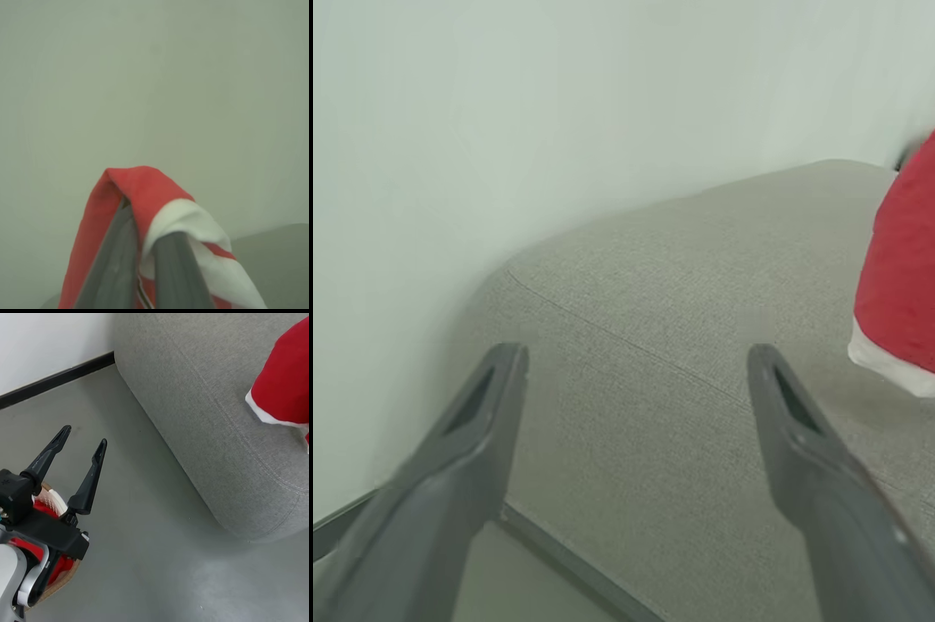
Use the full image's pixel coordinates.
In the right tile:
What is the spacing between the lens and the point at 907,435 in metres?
0.370

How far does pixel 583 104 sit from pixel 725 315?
0.302m

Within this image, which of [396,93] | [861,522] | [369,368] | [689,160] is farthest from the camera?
[689,160]

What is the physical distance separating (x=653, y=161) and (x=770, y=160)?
44.9cm

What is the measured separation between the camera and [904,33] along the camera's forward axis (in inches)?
58.98

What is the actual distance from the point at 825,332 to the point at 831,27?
868mm

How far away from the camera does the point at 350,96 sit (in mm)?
404

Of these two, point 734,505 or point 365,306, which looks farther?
point 365,306

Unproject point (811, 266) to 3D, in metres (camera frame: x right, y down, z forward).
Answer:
(0.186, -0.043, 0.545)

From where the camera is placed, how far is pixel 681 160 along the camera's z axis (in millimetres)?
821

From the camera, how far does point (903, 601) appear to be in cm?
6.9

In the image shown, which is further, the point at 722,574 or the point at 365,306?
the point at 365,306

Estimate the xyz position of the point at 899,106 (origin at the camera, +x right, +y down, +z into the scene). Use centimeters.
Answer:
(89.3, -66.4, 178.6)

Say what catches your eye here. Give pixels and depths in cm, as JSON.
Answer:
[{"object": "seat", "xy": [674, 281], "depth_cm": 49.0}]

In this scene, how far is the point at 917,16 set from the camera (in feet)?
4.984

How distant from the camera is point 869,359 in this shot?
14.02 inches

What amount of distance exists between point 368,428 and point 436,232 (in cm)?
20.9

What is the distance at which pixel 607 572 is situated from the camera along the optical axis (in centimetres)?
47.5
